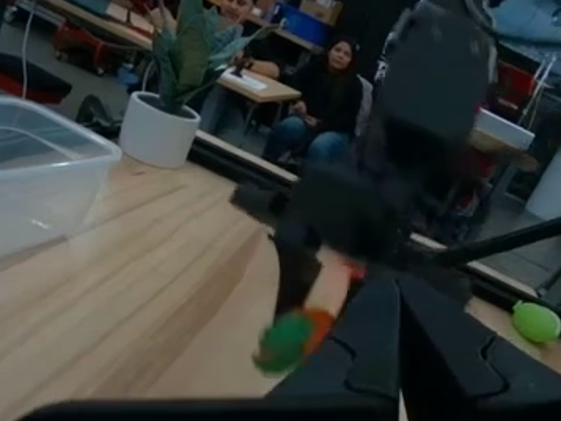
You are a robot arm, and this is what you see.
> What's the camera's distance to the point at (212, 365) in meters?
Around 0.392 meters
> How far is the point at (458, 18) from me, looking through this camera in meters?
Around 0.285 meters
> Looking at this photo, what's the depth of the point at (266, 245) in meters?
Around 0.623 meters
